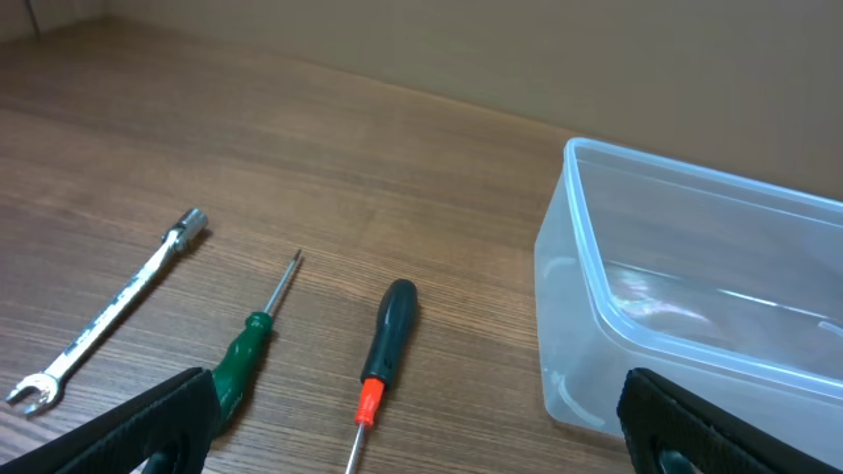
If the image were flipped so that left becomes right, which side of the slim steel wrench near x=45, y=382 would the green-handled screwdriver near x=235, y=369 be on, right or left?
left

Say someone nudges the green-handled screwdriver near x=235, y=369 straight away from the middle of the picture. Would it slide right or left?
left

